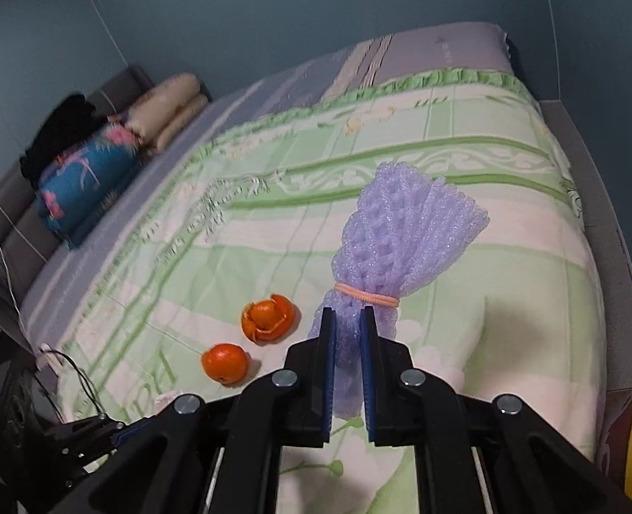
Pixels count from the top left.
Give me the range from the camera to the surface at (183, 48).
160.9 centimeters

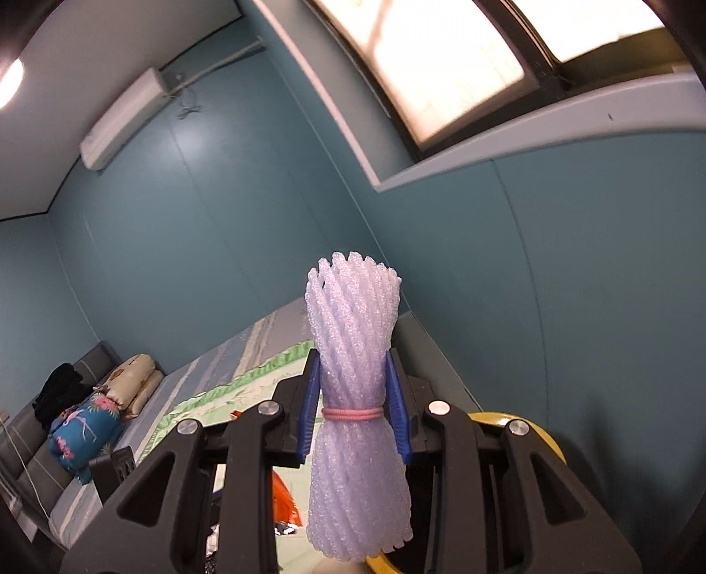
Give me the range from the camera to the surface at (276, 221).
162.6 centimeters

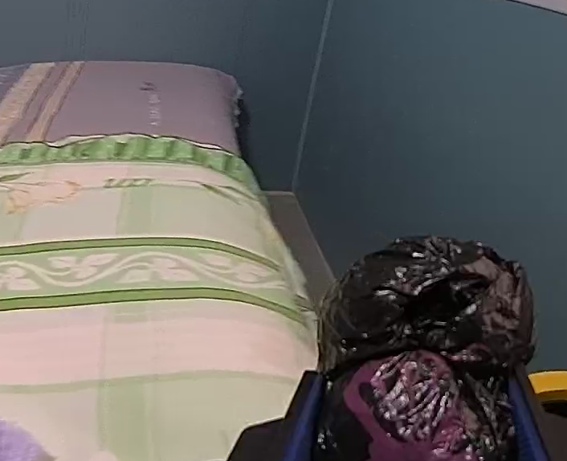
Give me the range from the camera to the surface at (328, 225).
146.4 centimeters

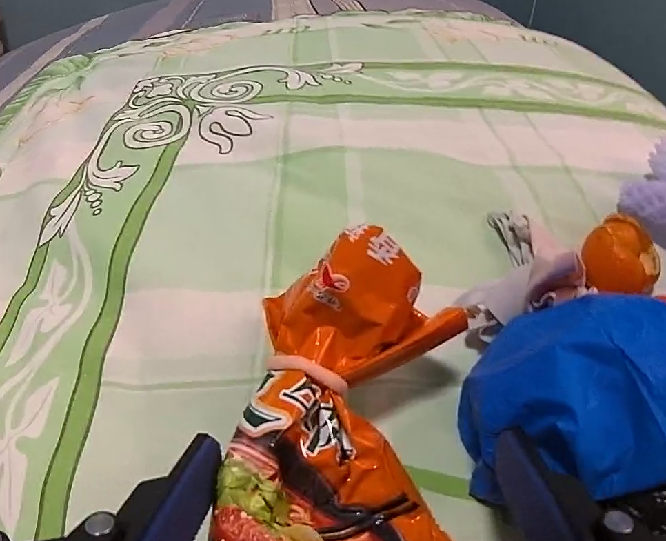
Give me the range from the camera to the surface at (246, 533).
8.9 centimeters

